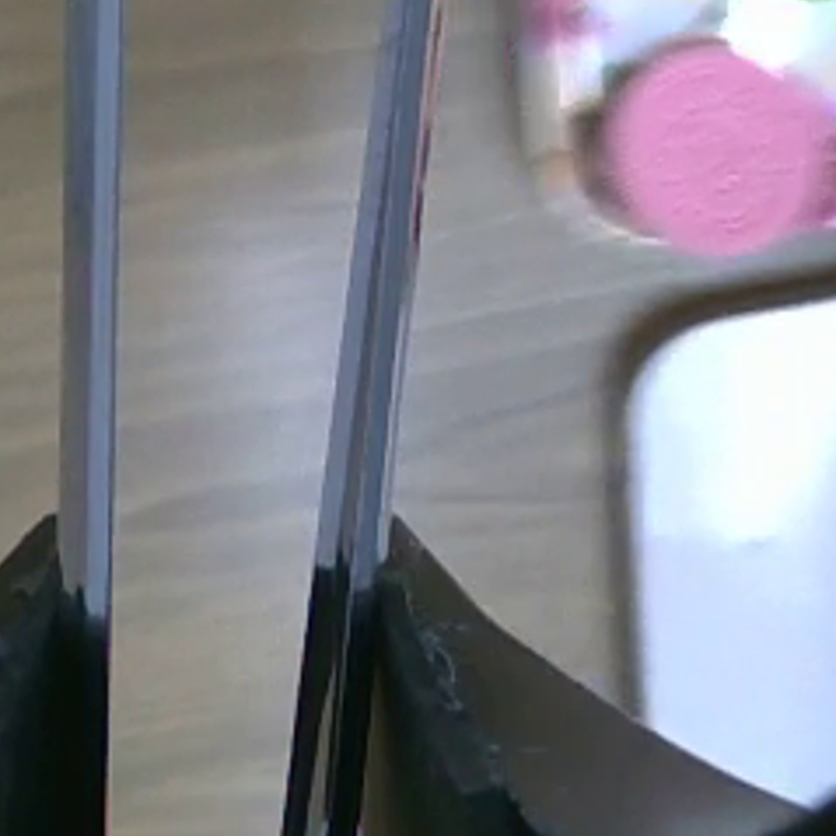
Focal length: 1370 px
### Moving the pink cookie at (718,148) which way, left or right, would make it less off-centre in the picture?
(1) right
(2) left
2

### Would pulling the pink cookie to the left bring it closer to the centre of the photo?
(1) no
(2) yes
2

